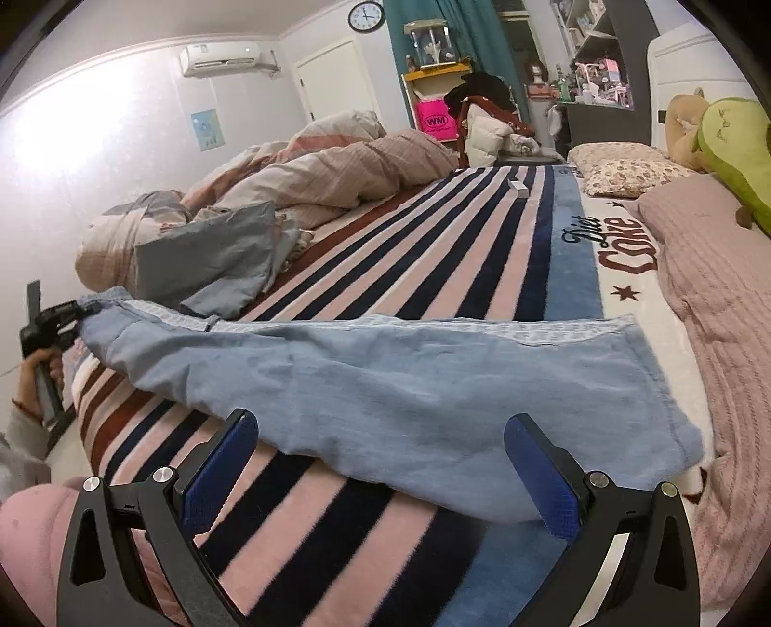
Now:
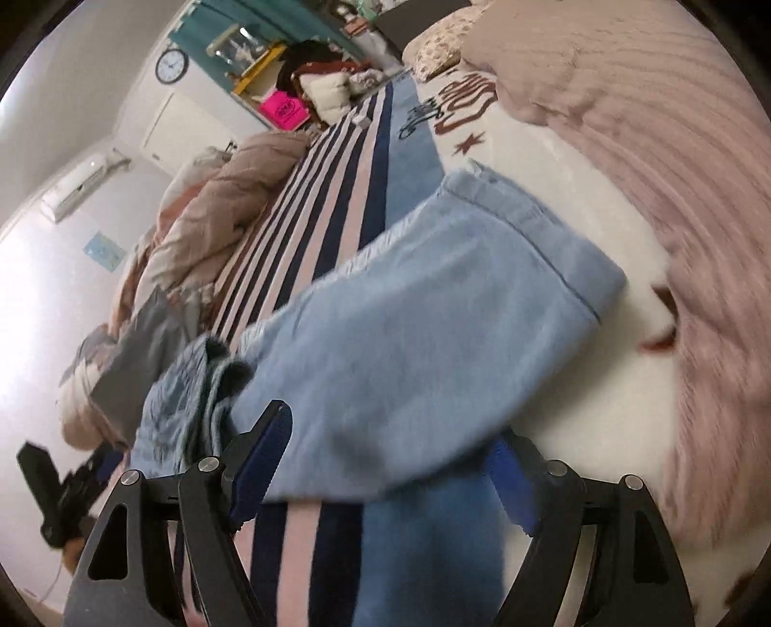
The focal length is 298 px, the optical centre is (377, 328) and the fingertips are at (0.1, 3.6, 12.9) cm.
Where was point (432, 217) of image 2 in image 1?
[606, 346]
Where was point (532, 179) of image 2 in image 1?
[663, 358]
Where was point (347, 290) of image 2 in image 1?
[514, 353]
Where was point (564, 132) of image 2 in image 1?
[694, 339]
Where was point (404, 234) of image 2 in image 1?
[579, 343]
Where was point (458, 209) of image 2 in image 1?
[626, 354]
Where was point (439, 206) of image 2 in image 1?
[613, 342]
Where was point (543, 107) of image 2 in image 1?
[691, 311]
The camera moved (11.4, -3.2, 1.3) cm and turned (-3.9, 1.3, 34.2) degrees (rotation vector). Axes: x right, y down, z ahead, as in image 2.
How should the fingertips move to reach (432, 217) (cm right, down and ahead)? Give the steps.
Same point in image 1: (606, 346)
Lens distortion: too large to triangulate
Depth by eye ≈ 15.8 cm
Right of the camera ≈ 3.1 cm
Down from the camera ≈ -6.3 cm
Offset = (right, down, depth) - fingertips = (3.1, -6.3, 15.8) - (0.1, 3.6, 12.9) = (3.0, -9.9, 2.9) cm
Between the fingers? no
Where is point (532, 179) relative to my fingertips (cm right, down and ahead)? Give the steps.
Same point in image 1: (663, 358)
Lens distortion: too large to triangulate
Depth by eye ≈ 15.2 cm
Right of the camera ≈ 9.8 cm
Down from the camera ≈ -9.4 cm
Offset = (right, down, depth) - fingertips = (9.8, -9.4, 15.2) - (0.1, 3.6, 12.9) = (9.7, -13.0, 2.3) cm
Between the fingers? no
